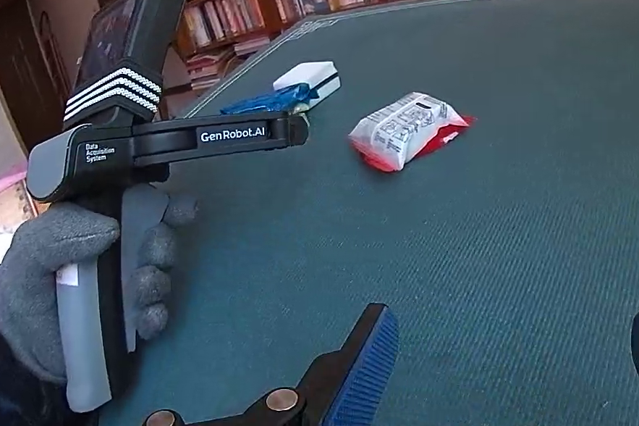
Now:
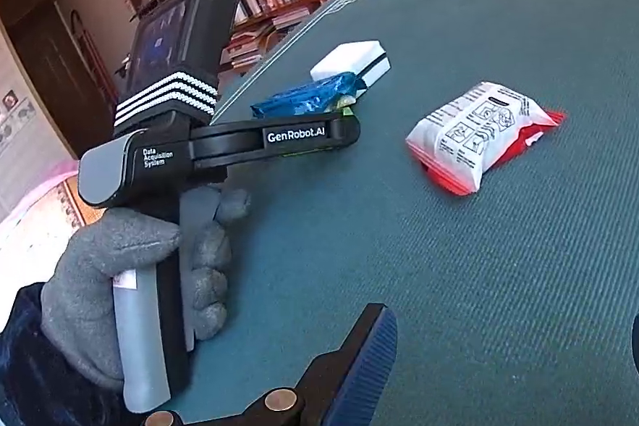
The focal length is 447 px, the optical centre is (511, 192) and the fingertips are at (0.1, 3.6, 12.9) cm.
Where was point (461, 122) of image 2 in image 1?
[393, 120]
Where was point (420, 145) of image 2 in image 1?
[359, 138]
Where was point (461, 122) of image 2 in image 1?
[393, 120]
